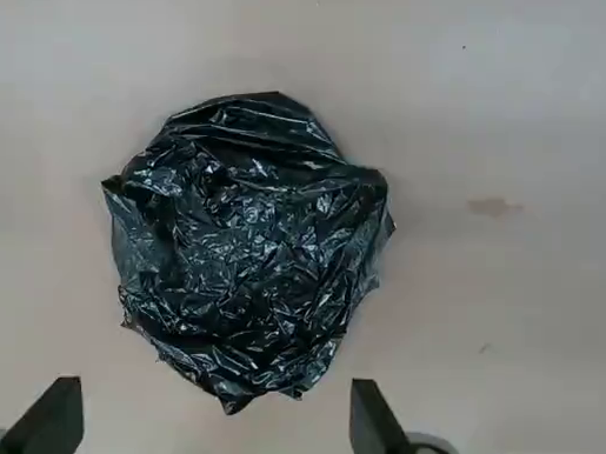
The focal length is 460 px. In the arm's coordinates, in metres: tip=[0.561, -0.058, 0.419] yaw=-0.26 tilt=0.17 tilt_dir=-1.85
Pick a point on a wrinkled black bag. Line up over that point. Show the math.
Wrinkled black bag: pixel (250, 234)
Spot straight below the gripper: (242, 183)
Offset right in the picture ~ 0.009 m
Offset up in the picture ~ -0.067 m
Picture right, in the arm's axes = (cos(yaw), sin(yaw)) = (cos(-0.26), sin(-0.26)) = (0.966, -0.257)
Picture up, in the arm's axes = (-sin(yaw), cos(yaw)) = (0.257, 0.966)
Move = offset right * picture right + offset up * picture up = 0.009 * (0.966, -0.257) + (-0.067) * (0.257, 0.966) = (-0.009, -0.067) m
New position = tip + move = (0.561, -0.058) + (-0.009, -0.067) = (0.552, -0.125) m
Length of the move = sqrt((-0.009)**2 + (-0.067)**2) = 0.068 m
Already lined up (within 0.02 m)? 0.068 >= 0.02, so no
